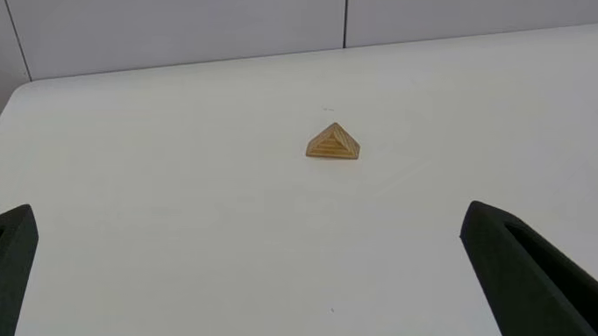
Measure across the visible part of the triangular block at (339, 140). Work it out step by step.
Physical size ≈ 4.2 cm
Edges: (310, 139), (356, 142)
Apparent size = √((356 − 310)² + (142 − 139)²) = 46 px
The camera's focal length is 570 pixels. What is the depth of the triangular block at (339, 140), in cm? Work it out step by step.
Depth = focal length × physical size / apparent size = 570 × 4.2 / 46 = 52.0 cm
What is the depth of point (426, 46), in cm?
69.4
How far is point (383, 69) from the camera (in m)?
0.65
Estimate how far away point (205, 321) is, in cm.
38.6
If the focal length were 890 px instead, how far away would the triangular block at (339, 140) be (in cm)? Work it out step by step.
Depth = focal length × physical size / apparent size = 890 × 4.2 / 46 = 81.3 cm
